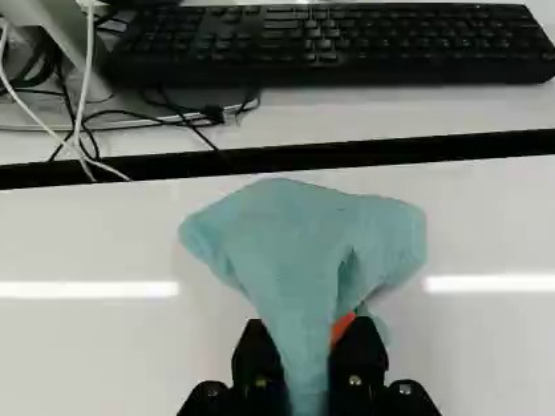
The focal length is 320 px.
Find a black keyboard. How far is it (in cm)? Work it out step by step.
Pixel: (380, 43)
Edge pixels: (115, 47), (550, 42)
Size in the image = sqrt((550 - 115)^2 + (47 - 42)^2) = 435 px
Real size: about 43.0 cm
Depth = focal length * real size / size in the image = 320 * 43.0 / 435 = 31.6 cm
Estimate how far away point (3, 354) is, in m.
0.23
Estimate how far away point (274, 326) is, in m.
0.13
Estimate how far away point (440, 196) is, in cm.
27.1
